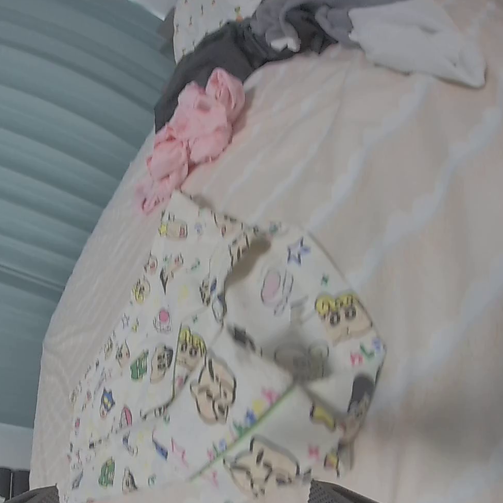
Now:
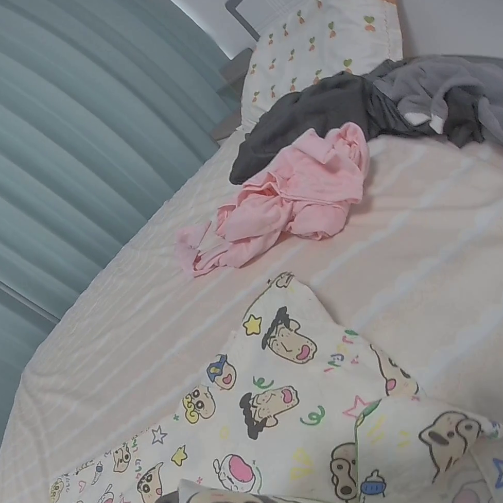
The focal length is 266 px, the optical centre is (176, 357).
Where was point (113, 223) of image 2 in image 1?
[93, 192]
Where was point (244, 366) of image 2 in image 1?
[159, 254]
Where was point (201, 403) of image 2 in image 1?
[142, 287]
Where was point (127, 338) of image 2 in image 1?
[110, 275]
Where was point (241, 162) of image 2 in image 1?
[158, 120]
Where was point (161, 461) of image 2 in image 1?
[127, 334]
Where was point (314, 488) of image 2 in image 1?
[194, 307]
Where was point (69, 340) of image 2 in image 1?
[73, 297]
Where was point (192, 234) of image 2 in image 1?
[146, 184]
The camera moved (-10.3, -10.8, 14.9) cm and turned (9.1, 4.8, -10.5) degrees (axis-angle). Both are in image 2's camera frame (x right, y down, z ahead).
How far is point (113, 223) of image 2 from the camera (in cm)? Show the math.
In image 1: (93, 192)
Lens distortion: too large to triangulate
Depth by eye ≈ 127.4 cm
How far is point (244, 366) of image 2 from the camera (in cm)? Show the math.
In image 1: (159, 254)
Lens distortion: small
Corrected for the turn = (159, 254) rotated by (-9.1, -4.8, 10.5) degrees = (152, 296)
Shift in x = 152 - 244 = -92 px
Pixels from centre = 152 - 176 = -24 px
Depth = (focal length · move right - pixels from centre · move ahead) / shift = (266 · (-10.3) - (-24) · 14.9) / (-92) = (-2739.8 - (-357.6)) / (-92) = -2382.2 / (-92) = 25.9 cm
